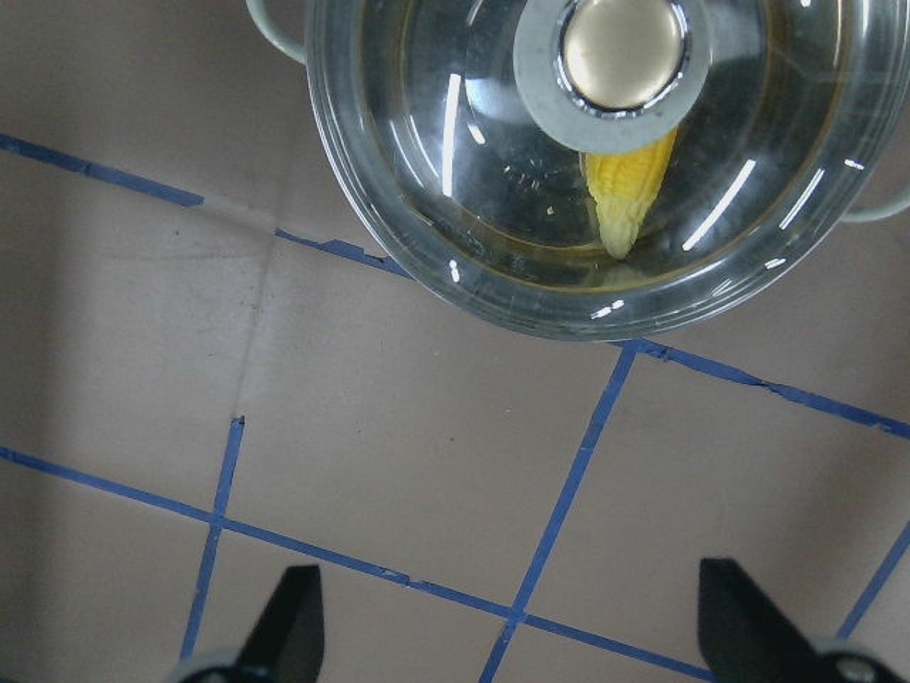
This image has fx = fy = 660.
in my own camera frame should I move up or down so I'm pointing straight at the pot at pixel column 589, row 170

up

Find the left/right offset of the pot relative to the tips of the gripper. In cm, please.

right by 5.2

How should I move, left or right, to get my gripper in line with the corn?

right

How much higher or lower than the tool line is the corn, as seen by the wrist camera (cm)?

up by 11.6

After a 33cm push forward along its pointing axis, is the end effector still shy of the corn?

no

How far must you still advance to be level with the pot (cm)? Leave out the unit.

17.8

